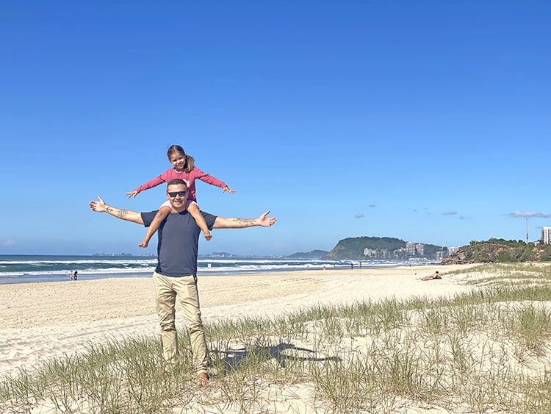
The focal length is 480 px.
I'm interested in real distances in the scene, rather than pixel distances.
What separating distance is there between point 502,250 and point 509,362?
72.0 meters

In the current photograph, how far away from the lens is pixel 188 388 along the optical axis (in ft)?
15.0

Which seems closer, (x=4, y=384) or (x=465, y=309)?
(x=4, y=384)

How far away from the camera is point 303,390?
4535 mm

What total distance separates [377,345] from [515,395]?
6.87 feet

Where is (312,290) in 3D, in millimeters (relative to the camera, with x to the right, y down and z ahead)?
(2073, 4681, 26906)

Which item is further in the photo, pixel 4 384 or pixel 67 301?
pixel 67 301

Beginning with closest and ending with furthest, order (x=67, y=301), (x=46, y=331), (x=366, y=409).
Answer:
(x=366, y=409), (x=46, y=331), (x=67, y=301)

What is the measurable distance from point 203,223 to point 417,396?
265cm

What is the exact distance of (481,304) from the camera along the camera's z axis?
9.14m

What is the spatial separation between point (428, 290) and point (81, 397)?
1978 centimetres

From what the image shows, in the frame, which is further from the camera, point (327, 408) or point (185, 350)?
point (185, 350)

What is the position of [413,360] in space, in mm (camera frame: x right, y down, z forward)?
(1538, 1714, 5375)

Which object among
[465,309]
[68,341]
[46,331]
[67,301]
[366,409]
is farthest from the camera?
[67,301]

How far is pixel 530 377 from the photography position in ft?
17.0

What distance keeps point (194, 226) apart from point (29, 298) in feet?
76.8

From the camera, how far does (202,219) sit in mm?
5047

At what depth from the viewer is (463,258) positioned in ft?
262

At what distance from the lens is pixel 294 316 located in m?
8.88

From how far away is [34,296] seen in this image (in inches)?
1010

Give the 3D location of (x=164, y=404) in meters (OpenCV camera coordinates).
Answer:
(-0.96, 1.70, 4.15)

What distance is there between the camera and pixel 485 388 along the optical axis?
452 cm

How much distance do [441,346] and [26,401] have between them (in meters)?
4.81
